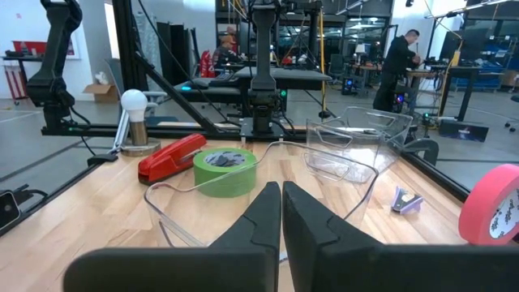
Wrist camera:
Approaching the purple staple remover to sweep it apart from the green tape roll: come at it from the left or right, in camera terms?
left

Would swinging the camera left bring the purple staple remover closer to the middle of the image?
no

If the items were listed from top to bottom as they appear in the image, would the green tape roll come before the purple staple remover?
yes

